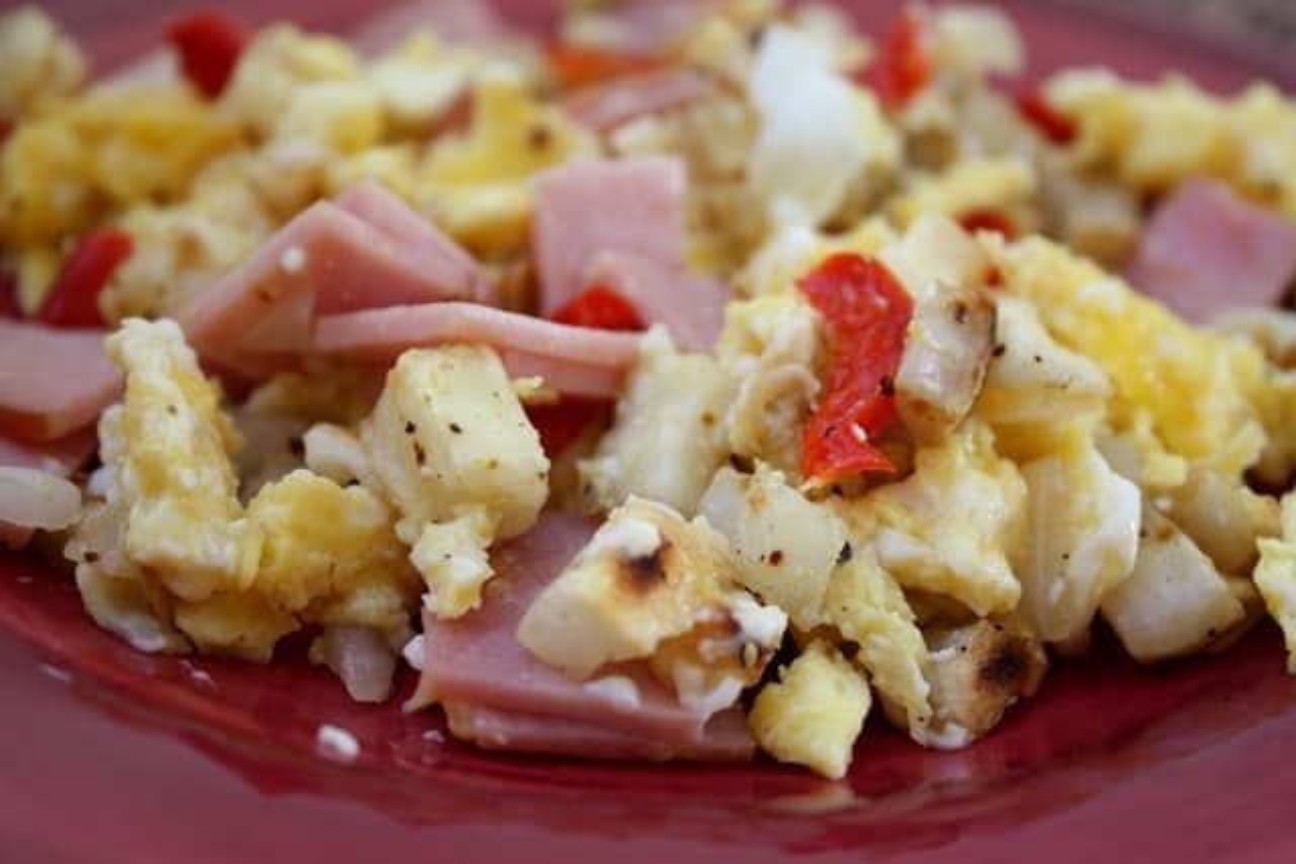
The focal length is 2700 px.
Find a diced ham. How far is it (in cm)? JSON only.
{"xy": [491, 328], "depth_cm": 19.7}
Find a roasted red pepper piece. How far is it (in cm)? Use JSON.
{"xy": [855, 365], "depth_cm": 19.9}
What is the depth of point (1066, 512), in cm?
19.7
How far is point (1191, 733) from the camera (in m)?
0.19
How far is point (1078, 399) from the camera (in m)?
0.20
